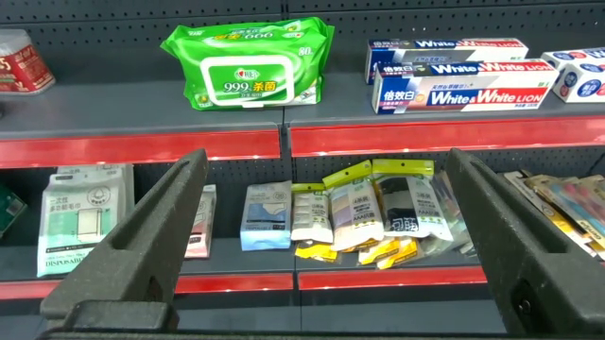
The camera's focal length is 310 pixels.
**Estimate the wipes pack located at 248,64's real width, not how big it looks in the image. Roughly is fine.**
11 cm, roughly.

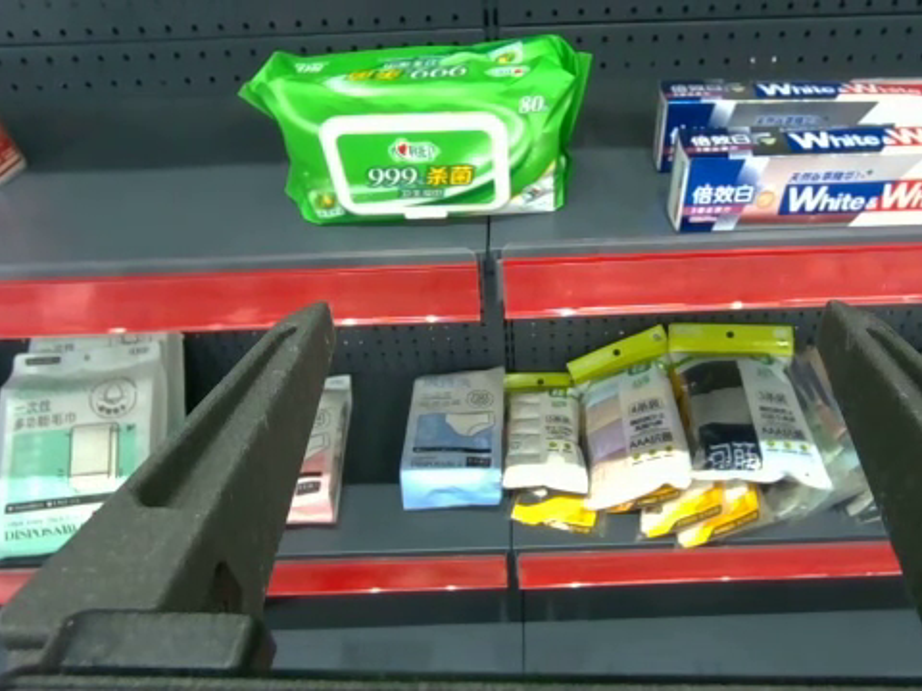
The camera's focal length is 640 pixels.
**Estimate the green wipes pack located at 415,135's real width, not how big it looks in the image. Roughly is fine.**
11 cm, roughly.

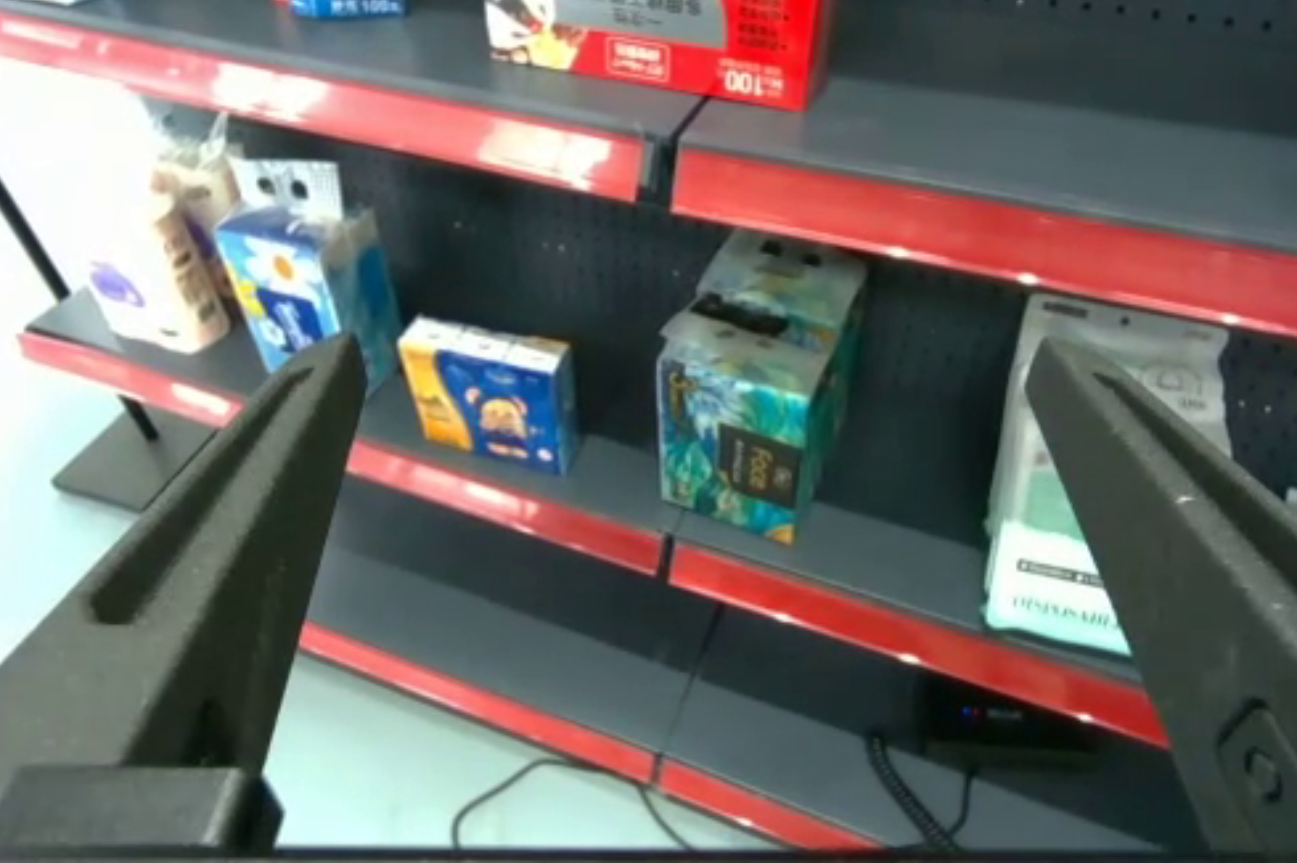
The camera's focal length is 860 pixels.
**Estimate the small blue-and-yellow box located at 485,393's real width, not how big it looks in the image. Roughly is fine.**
16 cm, roughly.

